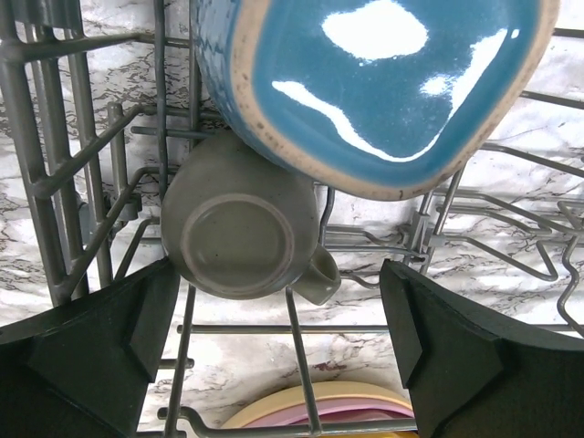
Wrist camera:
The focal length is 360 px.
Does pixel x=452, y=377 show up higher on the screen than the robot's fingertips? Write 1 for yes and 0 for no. 0.
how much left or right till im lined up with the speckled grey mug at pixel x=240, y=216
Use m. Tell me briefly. Roughly 0.011 m to the left.
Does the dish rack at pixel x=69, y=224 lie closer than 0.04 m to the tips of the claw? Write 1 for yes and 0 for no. 0
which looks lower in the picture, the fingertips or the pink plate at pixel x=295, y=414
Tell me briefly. In the picture, the pink plate at pixel x=295, y=414 appears lower than the fingertips.
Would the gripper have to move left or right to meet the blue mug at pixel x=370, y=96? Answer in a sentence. The answer is right.
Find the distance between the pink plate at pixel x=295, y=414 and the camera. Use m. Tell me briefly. Estimated at 0.231 m.
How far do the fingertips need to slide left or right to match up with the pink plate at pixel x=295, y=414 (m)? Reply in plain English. For the pink plate at pixel x=295, y=414: 0.007 m to the right.
